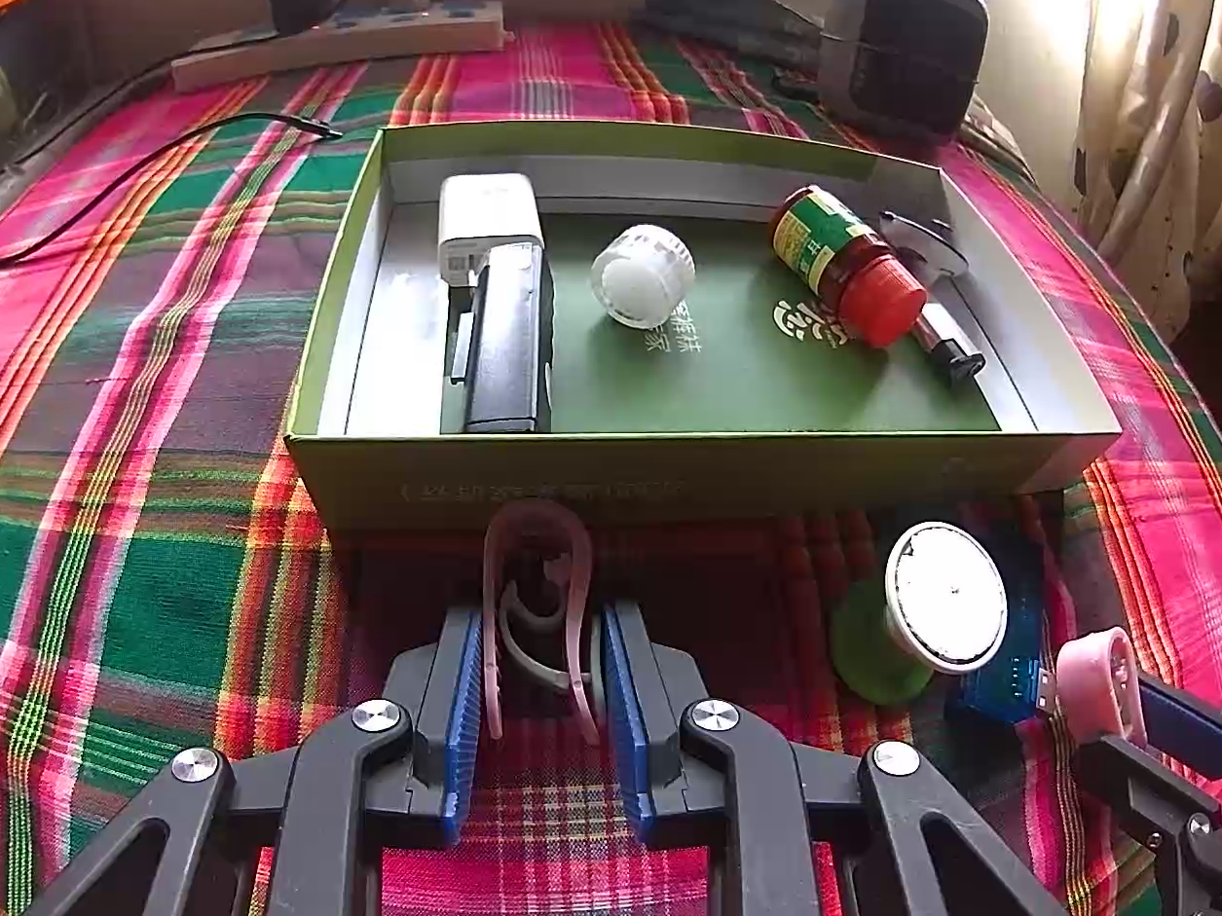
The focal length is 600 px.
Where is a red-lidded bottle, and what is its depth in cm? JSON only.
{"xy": [850, 264], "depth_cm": 16.8}
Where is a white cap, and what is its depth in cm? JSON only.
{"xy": [643, 274], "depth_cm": 16.2}
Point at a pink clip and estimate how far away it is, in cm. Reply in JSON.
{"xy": [538, 566], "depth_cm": 13.1}
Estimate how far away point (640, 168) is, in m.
0.210
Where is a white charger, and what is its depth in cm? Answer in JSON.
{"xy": [490, 220], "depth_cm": 17.7}
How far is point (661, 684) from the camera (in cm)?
8.5
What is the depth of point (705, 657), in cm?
12.3
